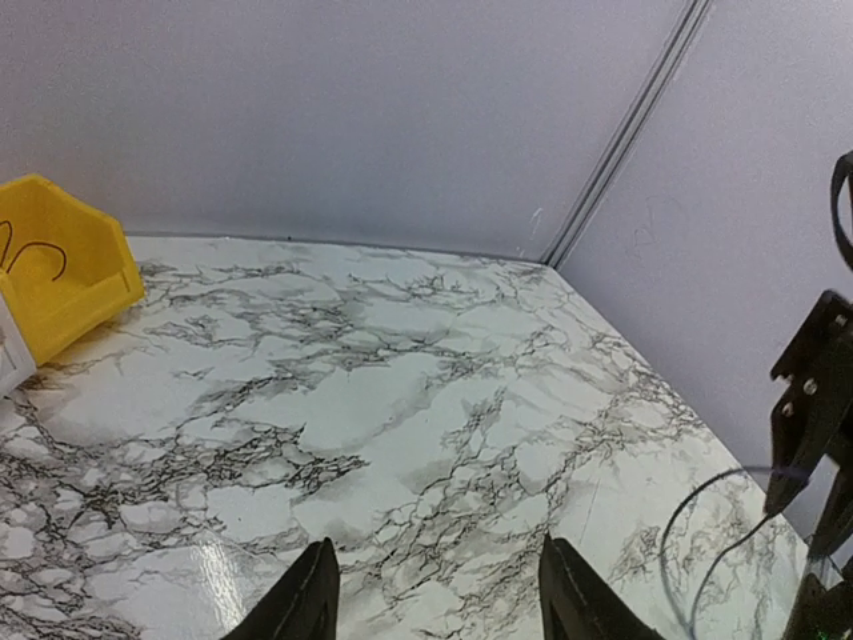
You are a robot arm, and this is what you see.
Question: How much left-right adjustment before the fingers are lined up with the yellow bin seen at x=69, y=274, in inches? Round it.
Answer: Close to 13 inches left.

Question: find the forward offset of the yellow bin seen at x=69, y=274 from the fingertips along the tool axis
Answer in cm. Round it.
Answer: About 25 centimetres.

